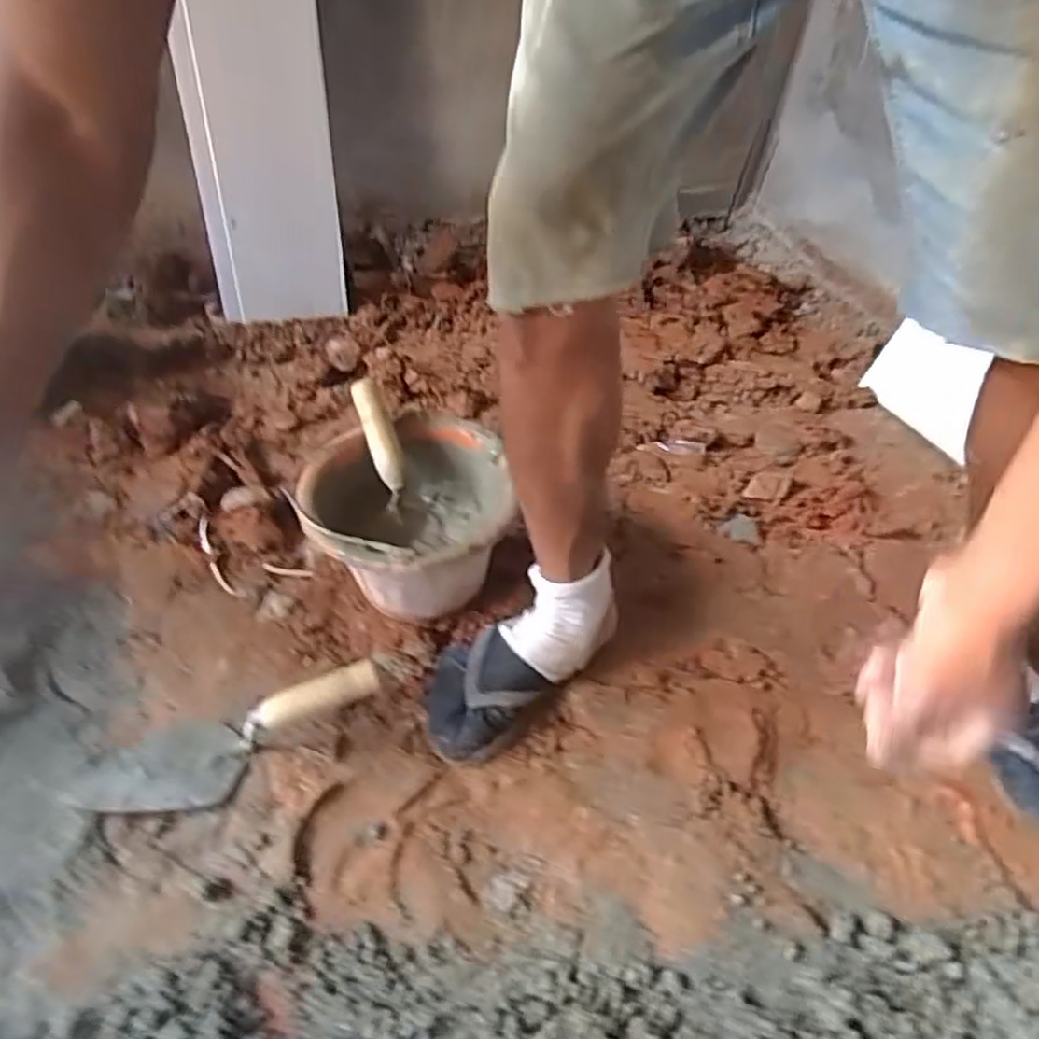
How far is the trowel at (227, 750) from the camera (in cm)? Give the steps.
Opposite edges: (66, 800), (383, 686)
Real span ≈ 33.0 cm
Span in pixels = √((383 − 66)² + (800 − 686)²) = 337 px
Focal length ≈ 690 px
Distance from the camera = focal length × real span / span in pixels = 690 × 33.0 / 337 = 67.6 cm
